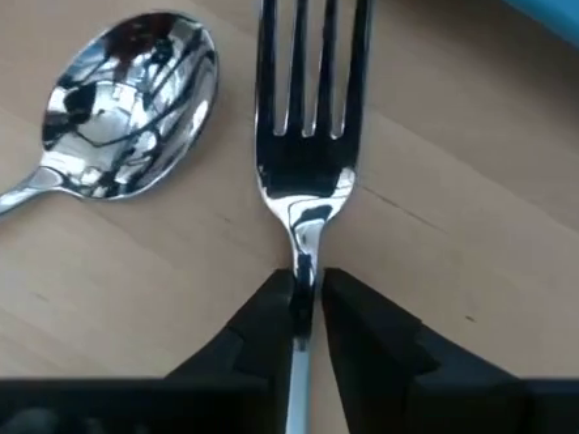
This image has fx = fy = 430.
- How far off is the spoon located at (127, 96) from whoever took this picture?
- 92 millimetres
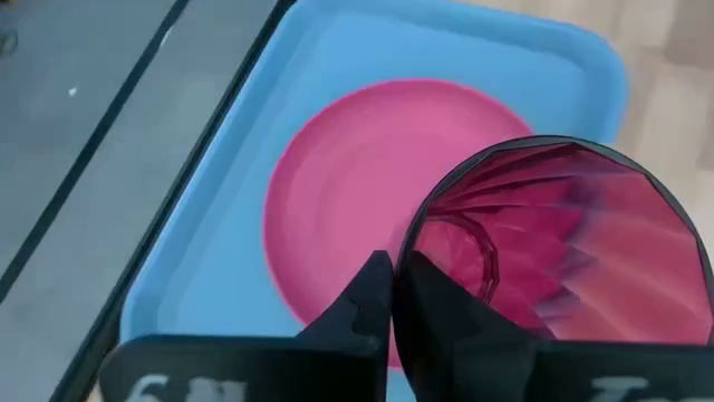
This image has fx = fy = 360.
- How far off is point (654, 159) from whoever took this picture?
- 313 millimetres
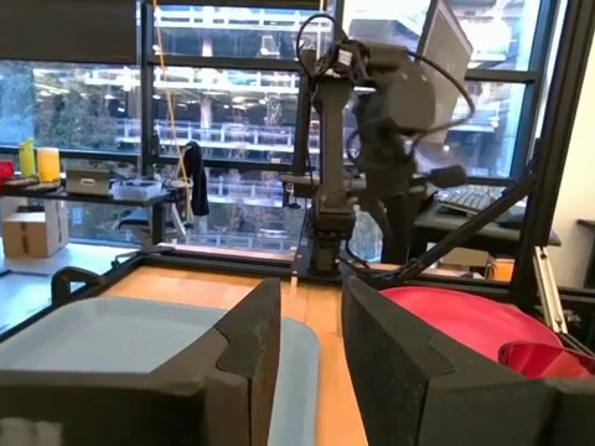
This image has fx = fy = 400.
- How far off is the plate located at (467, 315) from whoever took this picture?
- 643 millimetres
